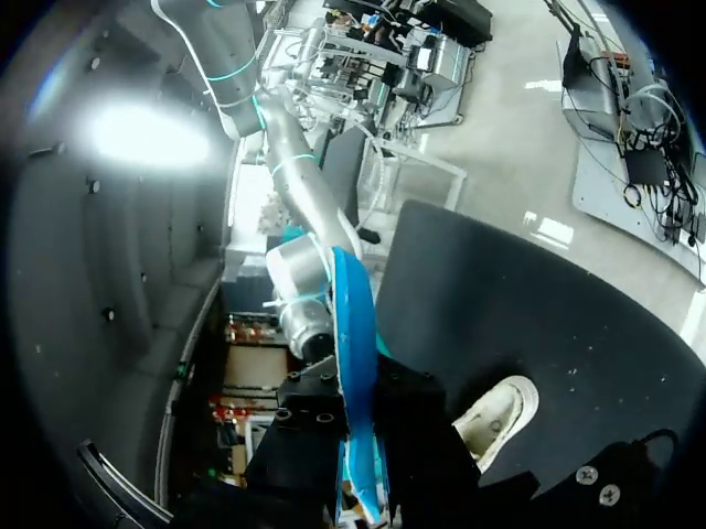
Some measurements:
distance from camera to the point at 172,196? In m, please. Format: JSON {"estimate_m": 2.807}
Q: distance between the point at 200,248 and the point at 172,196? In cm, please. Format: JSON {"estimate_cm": 186.6}
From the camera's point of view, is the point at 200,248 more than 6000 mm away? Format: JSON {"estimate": false}
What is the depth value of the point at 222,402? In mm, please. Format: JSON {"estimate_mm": 2068}
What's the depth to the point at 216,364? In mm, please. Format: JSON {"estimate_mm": 3280}
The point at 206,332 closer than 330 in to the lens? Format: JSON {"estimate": true}
